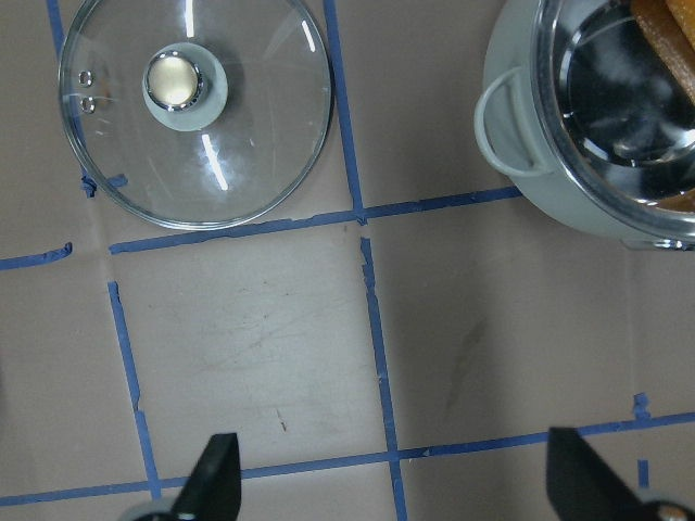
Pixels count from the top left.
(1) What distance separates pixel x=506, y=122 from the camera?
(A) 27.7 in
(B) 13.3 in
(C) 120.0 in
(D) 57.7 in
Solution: (B)
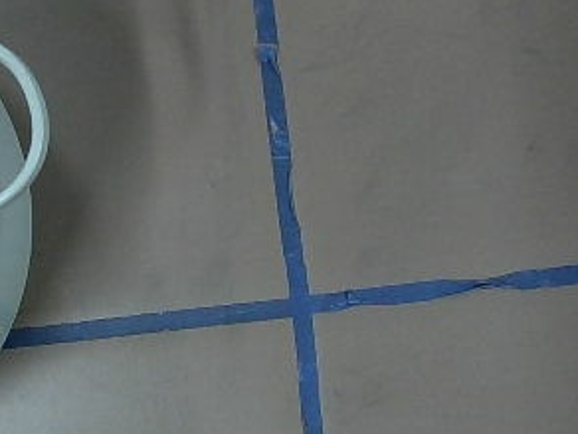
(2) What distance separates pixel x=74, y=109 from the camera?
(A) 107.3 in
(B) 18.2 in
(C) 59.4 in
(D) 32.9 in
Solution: (B)
